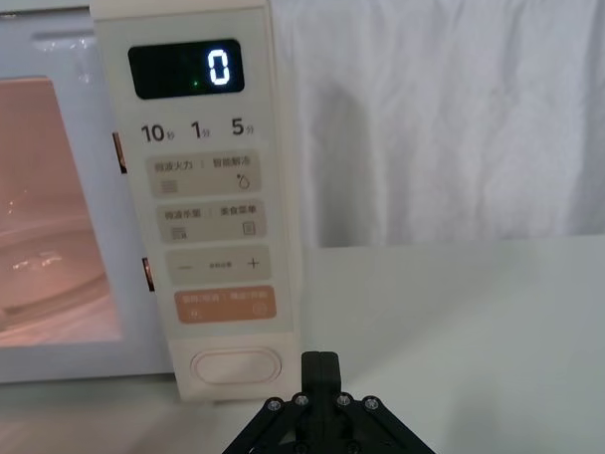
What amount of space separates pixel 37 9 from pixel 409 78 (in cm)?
42.7

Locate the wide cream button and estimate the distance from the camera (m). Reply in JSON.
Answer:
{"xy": [238, 365], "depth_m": 0.252}

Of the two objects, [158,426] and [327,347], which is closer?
[158,426]

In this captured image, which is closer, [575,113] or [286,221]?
[286,221]

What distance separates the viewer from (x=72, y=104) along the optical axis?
191 mm

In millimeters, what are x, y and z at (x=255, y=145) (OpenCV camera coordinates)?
(-24, -41, 200)

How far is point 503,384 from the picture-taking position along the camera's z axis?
0.28 m

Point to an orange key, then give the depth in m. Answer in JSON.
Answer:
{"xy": [226, 304], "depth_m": 0.234}

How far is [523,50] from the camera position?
488 mm

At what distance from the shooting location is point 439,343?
12.75 inches

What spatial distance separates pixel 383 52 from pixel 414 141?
0.12m

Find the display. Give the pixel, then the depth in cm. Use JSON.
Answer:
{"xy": [186, 67], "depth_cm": 18.5}

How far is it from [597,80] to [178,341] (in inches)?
22.76

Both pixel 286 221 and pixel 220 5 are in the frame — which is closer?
pixel 220 5

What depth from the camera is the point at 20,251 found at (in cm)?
42.8

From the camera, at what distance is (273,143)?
20.1 centimetres

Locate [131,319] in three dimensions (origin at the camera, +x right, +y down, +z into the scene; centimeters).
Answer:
(-10.5, 5.6, 23.9)

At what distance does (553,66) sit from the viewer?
493mm

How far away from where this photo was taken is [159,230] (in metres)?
0.22

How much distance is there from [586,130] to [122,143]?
575 millimetres
